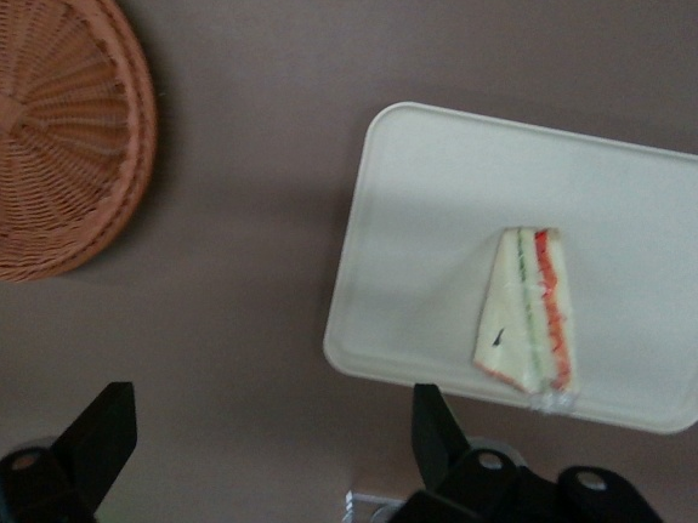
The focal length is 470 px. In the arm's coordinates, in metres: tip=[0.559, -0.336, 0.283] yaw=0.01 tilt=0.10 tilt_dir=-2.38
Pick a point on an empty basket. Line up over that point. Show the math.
Empty basket: at (26, 111)
Where the gripper would land: (320, 223)
Gap right in the image ≈ -0.261 m
Gap up in the image ≈ 0.105 m
Image right, in the arm's axes = (cos(yaw), sin(yaw)) = (cos(0.01), sin(0.01)) = (1.000, 0.010)
Image up, in the arm's axes = (-sin(yaw), cos(yaw)) = (-0.010, 1.000)
Move = gap right · image right + gap up · image up = -0.261 · (1.000, 0.010) + 0.105 · (-0.010, 1.000) = (-0.262, 0.102) m
Goal = tip + move = (0.559, -0.336) + (-0.262, 0.102) = (0.297, -0.234) m
Length of the move = √((-0.262)² + 0.102²) = 0.281 m
Lined up before moving (within 0.02 m)? 0.281 ≥ 0.02, so no
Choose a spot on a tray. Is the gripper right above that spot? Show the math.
Tray: at (431, 220)
Where the gripper would land: (320, 223)
Gap right in the image ≈ 0.100 m
Gap up in the image ≈ 0.003 m
Image right, in the arm's axes = (cos(yaw), sin(yaw)) = (cos(0.01), sin(0.01)) = (1.000, 0.010)
Image up, in the arm's axes = (-sin(yaw), cos(yaw)) = (-0.010, 1.000)
Move = gap right · image right + gap up · image up = 0.100 · (1.000, 0.010) + 0.003 · (-0.010, 1.000) = (0.100, 0.004) m
Goal = tip + move = (0.559, -0.336) + (0.100, 0.004) = (0.659, -0.332) m
Length of the move = √(0.100² + 0.004²) = 0.100 m
Lined up (within 0.02 m)? 0.100 ≥ 0.02, so no
